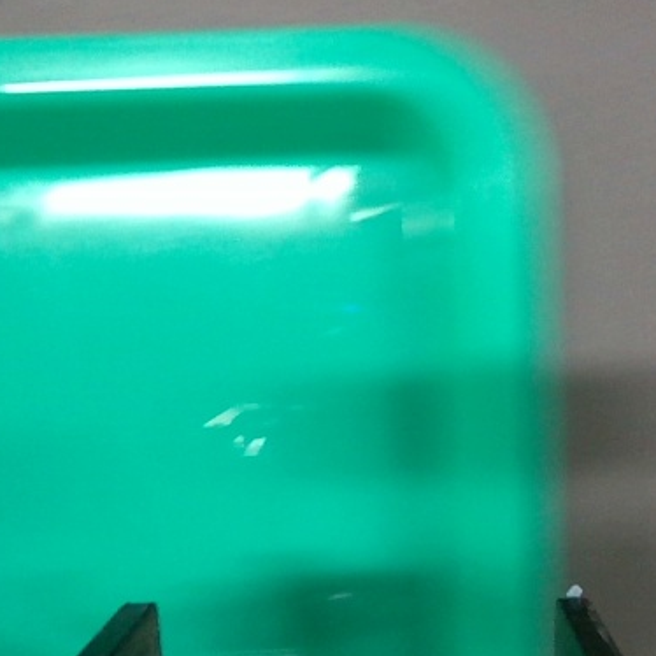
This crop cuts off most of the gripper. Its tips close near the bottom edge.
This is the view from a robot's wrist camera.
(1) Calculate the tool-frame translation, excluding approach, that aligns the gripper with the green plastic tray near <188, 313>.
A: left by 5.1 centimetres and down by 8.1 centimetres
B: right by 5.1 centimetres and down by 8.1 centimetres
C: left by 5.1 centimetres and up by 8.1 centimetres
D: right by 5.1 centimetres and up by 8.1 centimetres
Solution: C
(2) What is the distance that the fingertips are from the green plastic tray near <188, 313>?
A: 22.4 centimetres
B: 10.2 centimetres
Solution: B
